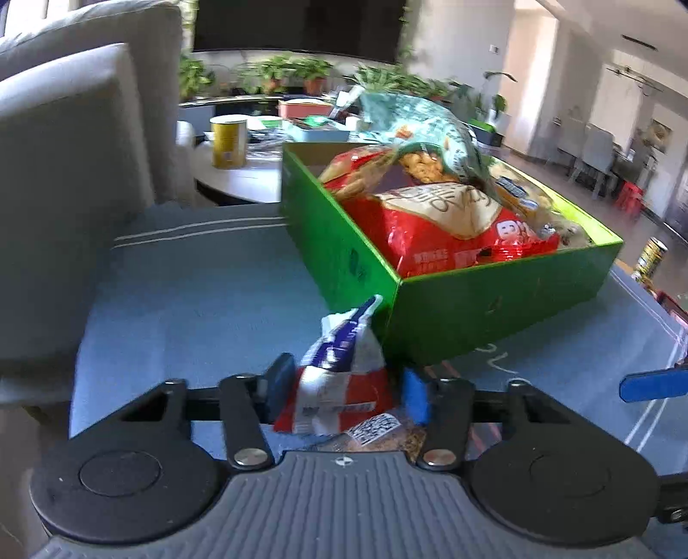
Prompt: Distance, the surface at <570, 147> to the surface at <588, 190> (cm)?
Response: Roughly 55.6 centimeters in a straight line.

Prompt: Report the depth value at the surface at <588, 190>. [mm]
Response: The camera is 2910 millimeters from the surface at <588, 190>.

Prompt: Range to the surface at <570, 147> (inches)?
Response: Estimated at 113.1 inches.

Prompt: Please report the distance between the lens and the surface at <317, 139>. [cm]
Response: About 71.2 centimeters from the camera.

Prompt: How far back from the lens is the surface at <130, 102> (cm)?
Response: Estimated at 14.6 centimeters.

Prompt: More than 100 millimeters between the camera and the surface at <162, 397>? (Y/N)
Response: N

